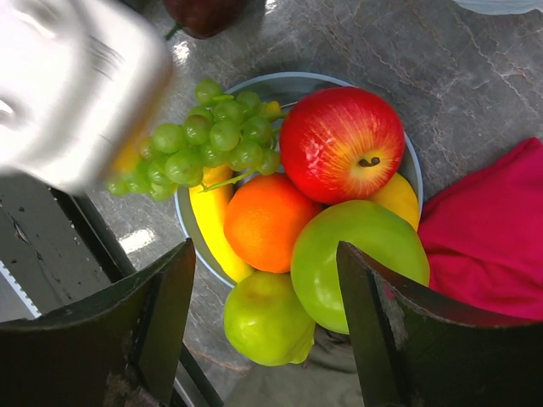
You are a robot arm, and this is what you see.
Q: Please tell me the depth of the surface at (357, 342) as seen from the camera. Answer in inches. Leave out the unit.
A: 4.6
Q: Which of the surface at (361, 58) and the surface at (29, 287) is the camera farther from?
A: surface at (29, 287)
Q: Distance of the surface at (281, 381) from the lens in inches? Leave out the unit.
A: 13.2
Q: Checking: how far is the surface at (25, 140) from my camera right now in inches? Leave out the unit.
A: 2.7
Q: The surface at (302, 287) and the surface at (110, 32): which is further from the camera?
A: surface at (302, 287)
